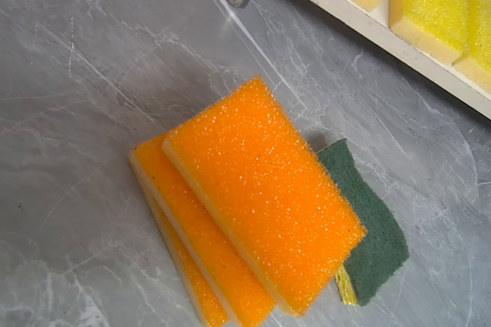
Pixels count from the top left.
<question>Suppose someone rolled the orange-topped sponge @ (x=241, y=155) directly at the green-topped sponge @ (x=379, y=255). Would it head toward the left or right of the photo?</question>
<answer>right</answer>
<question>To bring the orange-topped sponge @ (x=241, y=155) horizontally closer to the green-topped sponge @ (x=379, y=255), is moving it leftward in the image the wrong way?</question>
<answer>yes</answer>
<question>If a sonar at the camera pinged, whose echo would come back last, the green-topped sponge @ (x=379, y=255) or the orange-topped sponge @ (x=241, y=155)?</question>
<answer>the green-topped sponge</answer>
